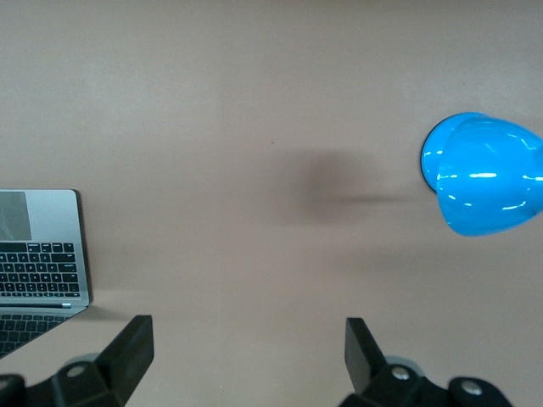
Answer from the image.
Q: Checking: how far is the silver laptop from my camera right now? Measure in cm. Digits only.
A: 57.0
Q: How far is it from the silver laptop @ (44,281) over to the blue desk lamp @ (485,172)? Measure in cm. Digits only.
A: 67.4
